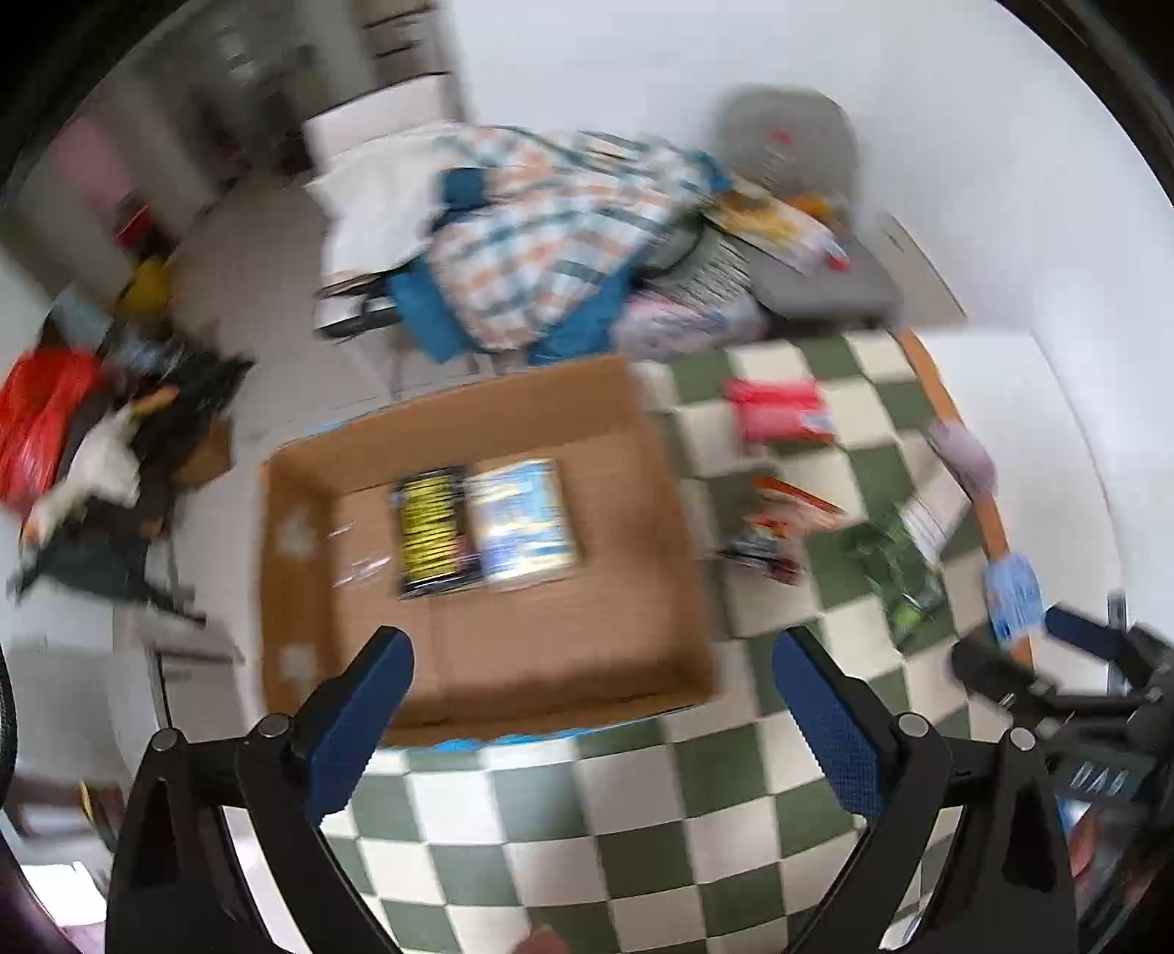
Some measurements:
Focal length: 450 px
<question>With the gripper camera fixed, should the green packet located at column 902, row 573 be shifted right or left to centre it horizontally?</question>
<answer>left</answer>
<question>What horizontal direction, left or right, takes the plaid cloth located at column 557, row 235 to the grey cushion located at column 785, row 139 in this picture?</question>
<answer>right</answer>
<question>If someone dragged the black-and-yellow packet located at column 434, row 533 to the grey cushion located at column 785, row 139, would that drag bring the object closer to the camera or farther from it?</question>
<answer>farther</answer>
